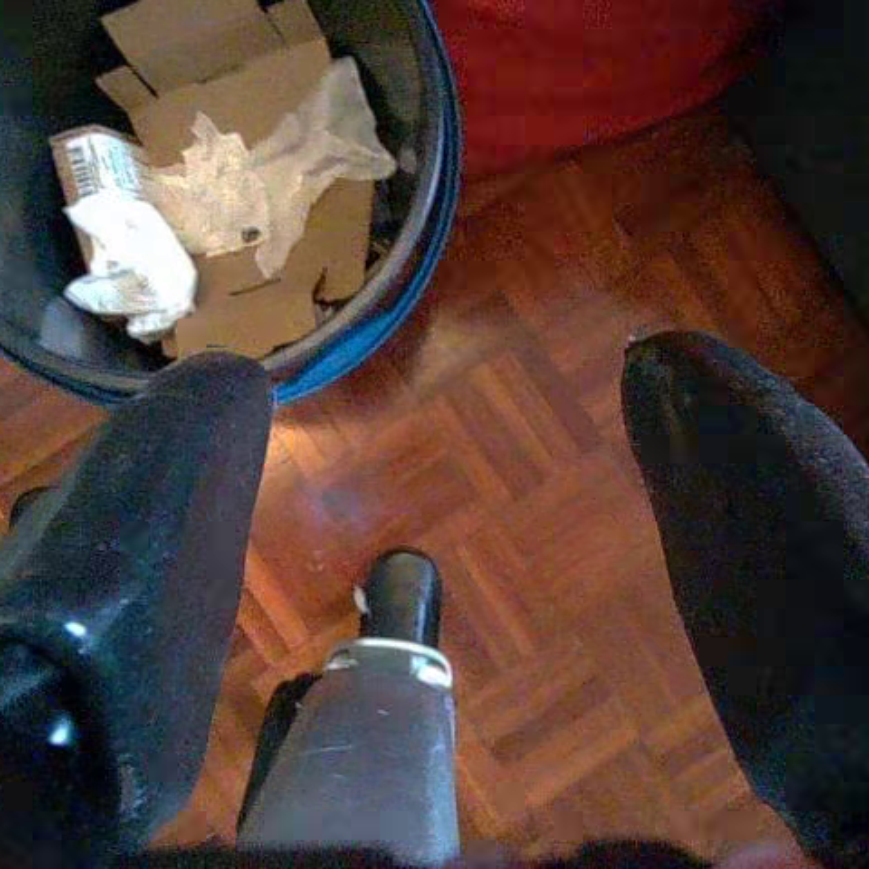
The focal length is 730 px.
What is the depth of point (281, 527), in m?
0.656
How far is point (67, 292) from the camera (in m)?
0.480
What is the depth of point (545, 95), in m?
0.546
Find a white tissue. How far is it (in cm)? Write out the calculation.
Position in the image: (142, 276)
Endpoints: (131, 196), (131, 335)
Apparent size = 335 - 196 = 139 px
True size: about 9.7 cm
Depth = focal length * true size / apparent size = 730 * 9.7 / 139 = 50.9 cm
